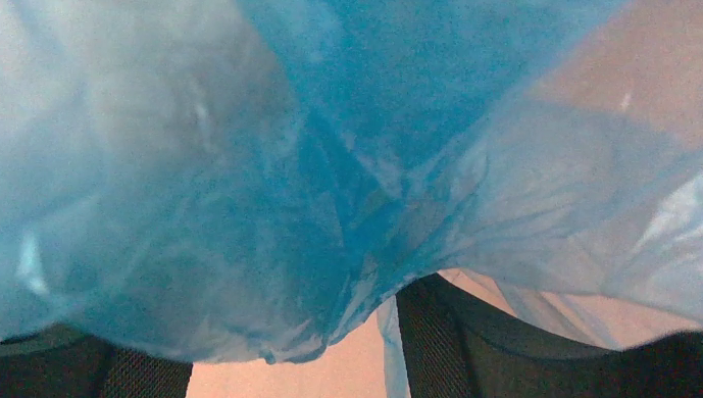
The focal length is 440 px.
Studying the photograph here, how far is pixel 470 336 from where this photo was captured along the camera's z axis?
0.257 ft

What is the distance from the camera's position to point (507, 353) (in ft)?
0.210

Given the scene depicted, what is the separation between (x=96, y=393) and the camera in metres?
0.070

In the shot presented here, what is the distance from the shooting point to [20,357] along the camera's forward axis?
0.053 metres

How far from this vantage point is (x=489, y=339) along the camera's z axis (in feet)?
0.246

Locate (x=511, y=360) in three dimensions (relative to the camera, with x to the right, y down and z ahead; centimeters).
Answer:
(2.1, 2.2, 6.1)

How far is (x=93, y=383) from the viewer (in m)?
0.069

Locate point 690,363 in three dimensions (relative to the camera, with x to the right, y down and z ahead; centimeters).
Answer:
(2.7, 1.3, 3.7)

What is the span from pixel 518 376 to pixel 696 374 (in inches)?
0.95

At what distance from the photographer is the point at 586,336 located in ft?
0.620

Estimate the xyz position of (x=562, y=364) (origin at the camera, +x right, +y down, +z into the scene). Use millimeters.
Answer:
(23, 18, 49)

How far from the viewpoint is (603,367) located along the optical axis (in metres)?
0.045

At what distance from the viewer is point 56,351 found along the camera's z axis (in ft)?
0.200
